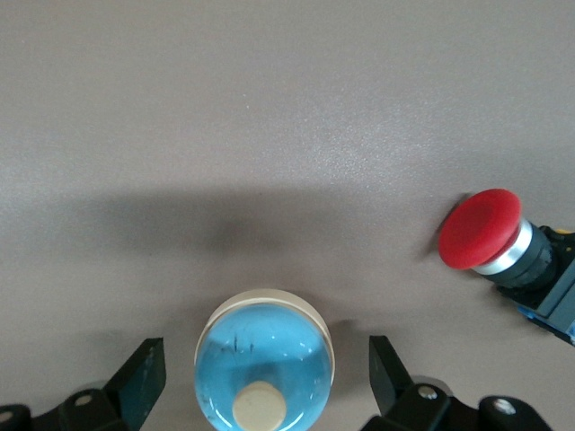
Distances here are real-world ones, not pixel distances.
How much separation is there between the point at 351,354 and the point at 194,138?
0.411 ft

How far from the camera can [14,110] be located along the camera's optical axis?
0.15 meters

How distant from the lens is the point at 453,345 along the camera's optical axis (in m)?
0.17

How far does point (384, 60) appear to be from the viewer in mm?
155

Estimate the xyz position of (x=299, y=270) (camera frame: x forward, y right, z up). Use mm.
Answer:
(163, 5, -25)

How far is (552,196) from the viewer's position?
6.32 inches

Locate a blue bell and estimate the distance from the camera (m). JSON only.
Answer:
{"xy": [263, 366], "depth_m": 0.133}

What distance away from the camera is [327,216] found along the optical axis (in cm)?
16.1

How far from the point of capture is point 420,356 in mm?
167

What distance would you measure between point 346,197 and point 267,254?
45 mm

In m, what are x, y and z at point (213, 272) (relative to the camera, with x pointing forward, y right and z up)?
(0.163, -0.036, -0.026)

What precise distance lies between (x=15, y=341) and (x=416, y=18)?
0.782ft

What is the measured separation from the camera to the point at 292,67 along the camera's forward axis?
0.15 meters

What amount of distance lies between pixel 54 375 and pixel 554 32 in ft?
0.92

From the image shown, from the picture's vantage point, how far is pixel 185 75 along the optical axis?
155mm
